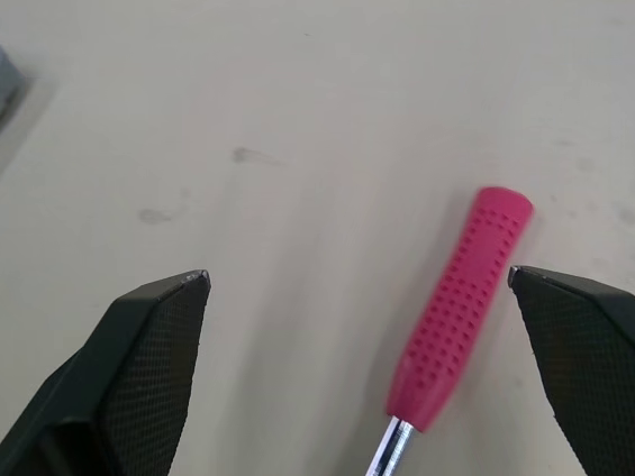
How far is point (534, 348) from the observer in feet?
0.306

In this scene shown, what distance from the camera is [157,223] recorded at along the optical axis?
20.2 cm

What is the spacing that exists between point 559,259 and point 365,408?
0.093 metres

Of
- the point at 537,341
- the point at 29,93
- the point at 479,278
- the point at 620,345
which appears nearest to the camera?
the point at 620,345

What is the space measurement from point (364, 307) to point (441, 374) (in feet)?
0.126

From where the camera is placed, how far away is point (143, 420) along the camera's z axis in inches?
2.56

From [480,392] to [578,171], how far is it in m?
0.107

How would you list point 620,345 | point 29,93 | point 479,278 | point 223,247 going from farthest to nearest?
point 29,93 > point 223,247 > point 479,278 > point 620,345

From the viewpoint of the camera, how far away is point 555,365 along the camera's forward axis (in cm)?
8.5

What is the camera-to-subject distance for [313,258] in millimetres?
184

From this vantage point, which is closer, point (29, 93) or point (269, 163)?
point (269, 163)

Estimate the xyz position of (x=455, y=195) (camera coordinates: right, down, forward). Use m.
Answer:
(0.059, -0.018, 0.189)

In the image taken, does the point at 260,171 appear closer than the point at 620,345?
No

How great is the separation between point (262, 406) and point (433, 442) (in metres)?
0.059

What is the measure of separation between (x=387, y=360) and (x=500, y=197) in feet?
0.262

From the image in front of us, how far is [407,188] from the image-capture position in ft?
0.639

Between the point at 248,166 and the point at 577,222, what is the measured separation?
0.144 meters

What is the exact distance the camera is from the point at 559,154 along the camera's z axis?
0.194 metres

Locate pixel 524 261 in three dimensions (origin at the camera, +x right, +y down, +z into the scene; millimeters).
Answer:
(80, 9, 171)

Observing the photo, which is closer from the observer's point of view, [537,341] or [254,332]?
[537,341]

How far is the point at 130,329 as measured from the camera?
0.067 meters

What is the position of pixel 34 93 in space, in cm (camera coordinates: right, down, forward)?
(-16.4, -8.3, 25.3)

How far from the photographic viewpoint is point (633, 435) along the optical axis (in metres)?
0.063
